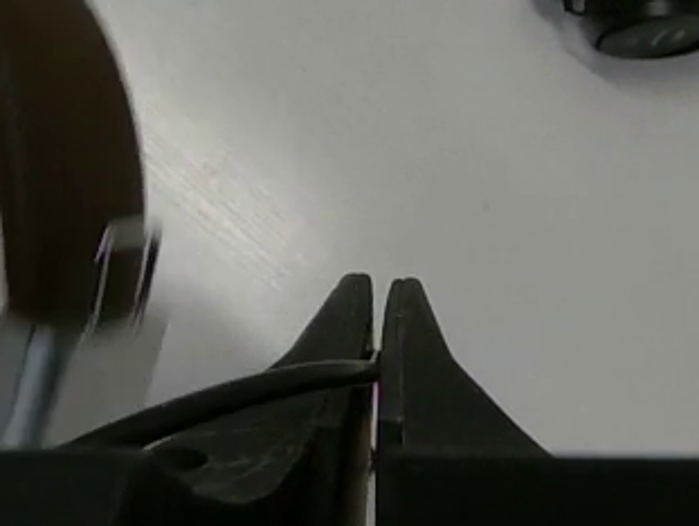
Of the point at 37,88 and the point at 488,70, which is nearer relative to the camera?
the point at 37,88

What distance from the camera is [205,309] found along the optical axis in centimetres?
43.7

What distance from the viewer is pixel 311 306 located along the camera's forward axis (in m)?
0.44

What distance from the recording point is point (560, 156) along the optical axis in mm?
453

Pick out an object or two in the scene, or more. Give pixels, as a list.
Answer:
- thin black cable (284, 383)

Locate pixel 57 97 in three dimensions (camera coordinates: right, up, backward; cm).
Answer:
(-5.0, 2.9, -15.4)

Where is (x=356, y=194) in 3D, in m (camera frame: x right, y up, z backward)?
(0.004, 0.035, -0.446)

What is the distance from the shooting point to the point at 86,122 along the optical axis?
15.8 centimetres

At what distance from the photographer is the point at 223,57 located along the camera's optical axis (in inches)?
17.85

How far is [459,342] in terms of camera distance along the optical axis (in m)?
0.44

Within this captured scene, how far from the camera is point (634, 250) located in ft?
1.47

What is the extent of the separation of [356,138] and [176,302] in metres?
0.12

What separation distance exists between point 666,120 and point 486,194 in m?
0.11

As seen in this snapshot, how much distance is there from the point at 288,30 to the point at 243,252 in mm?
119

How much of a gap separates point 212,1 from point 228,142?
77 millimetres

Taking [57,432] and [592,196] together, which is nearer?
[57,432]

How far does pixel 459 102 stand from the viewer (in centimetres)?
45.5
